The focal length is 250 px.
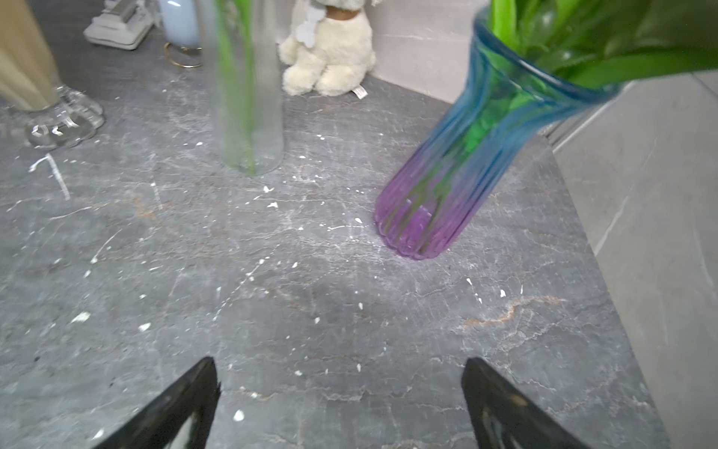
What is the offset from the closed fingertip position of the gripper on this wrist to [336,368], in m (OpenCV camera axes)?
(-0.010, 0.079, 0.148)

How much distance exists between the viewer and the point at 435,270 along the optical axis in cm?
32.1

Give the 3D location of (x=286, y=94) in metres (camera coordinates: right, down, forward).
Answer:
(-0.101, -0.205, 0.425)

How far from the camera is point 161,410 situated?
0.065 metres

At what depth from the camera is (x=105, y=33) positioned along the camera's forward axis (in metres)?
0.380

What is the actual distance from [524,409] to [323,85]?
45.2 cm

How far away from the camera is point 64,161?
0.284m

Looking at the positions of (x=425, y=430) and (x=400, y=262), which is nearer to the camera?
(x=425, y=430)

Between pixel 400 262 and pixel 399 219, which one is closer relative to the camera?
pixel 399 219

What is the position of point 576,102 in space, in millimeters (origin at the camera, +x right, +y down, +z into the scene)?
(129, -63, 139)

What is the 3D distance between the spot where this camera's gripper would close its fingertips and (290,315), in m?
0.175

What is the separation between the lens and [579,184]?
20.06 inches

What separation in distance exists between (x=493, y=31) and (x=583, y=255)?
0.400m

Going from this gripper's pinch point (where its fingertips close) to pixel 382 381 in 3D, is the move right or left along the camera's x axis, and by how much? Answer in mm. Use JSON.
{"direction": "right", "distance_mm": 36}

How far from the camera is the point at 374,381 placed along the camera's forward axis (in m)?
0.245

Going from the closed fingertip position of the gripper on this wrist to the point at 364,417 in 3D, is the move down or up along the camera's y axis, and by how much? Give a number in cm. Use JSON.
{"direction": "down", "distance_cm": 11.3}

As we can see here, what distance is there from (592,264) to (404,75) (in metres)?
0.457

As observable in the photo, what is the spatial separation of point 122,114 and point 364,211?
0.343 m

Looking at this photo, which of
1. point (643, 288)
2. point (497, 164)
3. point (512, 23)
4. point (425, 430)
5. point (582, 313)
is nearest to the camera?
point (512, 23)

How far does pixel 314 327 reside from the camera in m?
0.256

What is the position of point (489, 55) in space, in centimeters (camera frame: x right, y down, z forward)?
(8.9, -9.7, 15.4)

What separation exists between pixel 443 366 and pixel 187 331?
0.257 meters

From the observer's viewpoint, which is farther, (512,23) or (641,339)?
(641,339)

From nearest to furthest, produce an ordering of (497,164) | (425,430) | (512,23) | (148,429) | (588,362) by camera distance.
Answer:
(148,429), (512,23), (497,164), (425,430), (588,362)

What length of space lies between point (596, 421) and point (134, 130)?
0.633 m

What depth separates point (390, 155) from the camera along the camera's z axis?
1.339ft

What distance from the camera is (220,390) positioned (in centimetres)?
21.5
